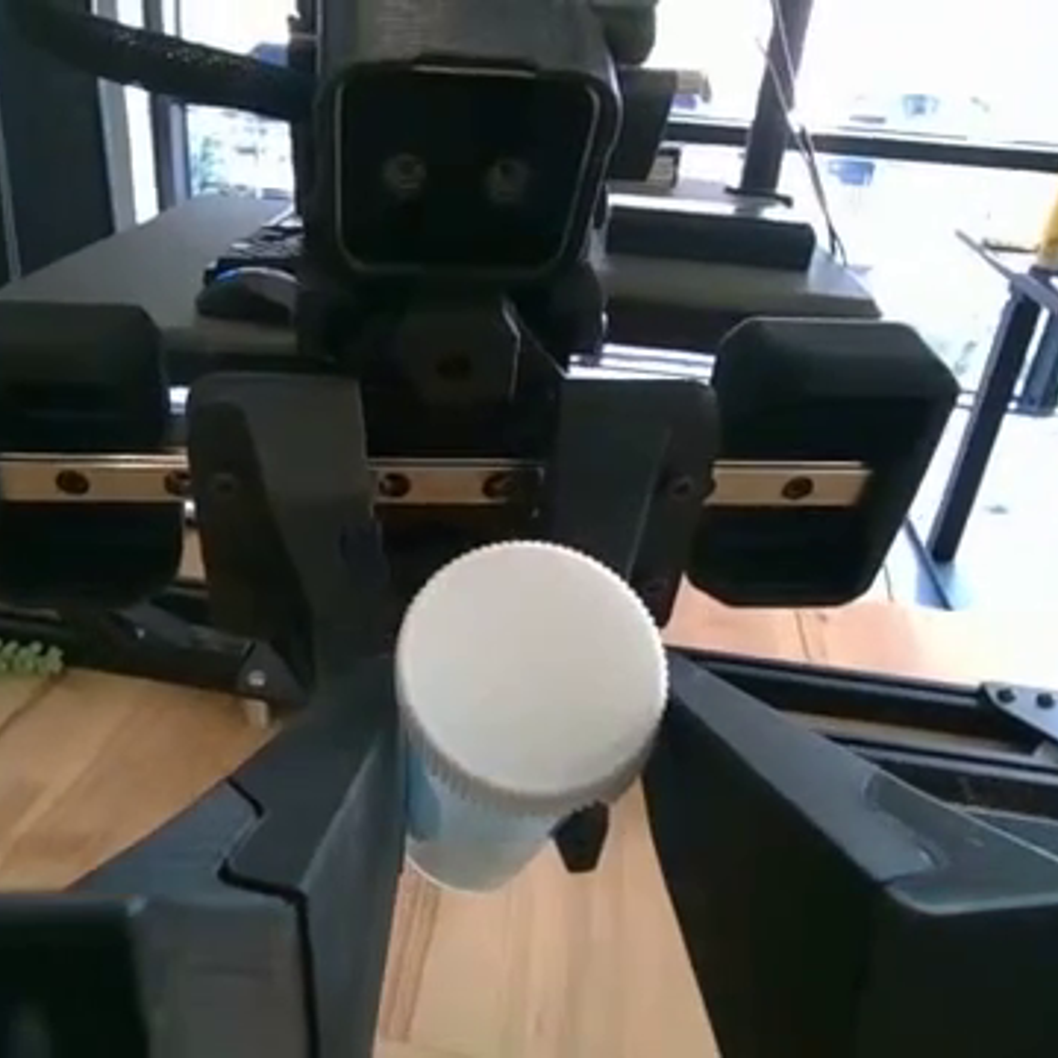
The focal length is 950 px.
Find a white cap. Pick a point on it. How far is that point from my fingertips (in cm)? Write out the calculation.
Where the fingertips would meet: at (536, 691), depth ≈ 10.9 cm
White cap: at (527, 659), depth ≈ 9.0 cm
Ahead = object depth - fingertip depth = 9.0 - 10.9 = -1.9 cm
Right of the fingertips ≈ -0.3 cm
Down from the fingertips ≈ -0.6 cm
Total distance = sqrt(ahead^2 + right^2 + down^2) = sqrt((-1.9)^2 + (-0.3)^2 + (-0.6)^2) = 2.0 cm
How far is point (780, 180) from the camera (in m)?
1.177
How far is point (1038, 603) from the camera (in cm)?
224.9
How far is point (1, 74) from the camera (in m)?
2.501
